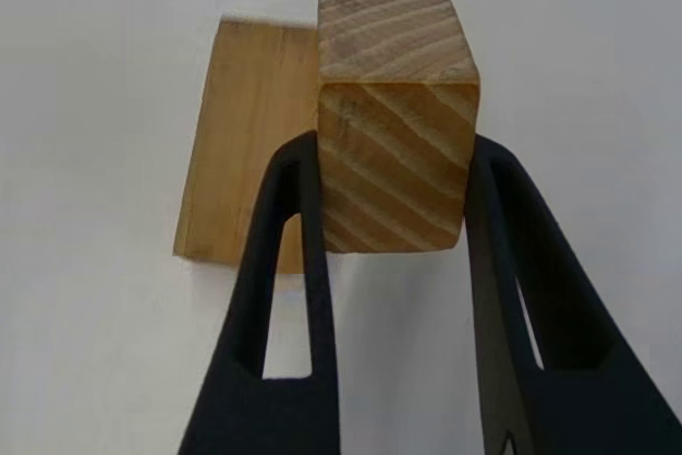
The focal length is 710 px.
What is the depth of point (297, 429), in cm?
7.5
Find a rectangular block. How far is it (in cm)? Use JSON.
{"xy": [396, 75], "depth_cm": 11.2}
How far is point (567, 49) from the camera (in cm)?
21.4
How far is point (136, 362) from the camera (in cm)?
19.3
